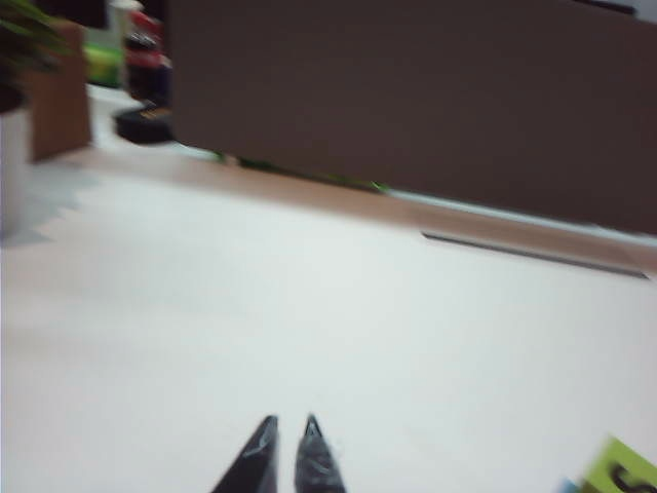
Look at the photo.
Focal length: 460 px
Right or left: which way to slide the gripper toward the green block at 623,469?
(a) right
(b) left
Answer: a
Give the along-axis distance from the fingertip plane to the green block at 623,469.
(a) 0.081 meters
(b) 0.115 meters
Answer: b
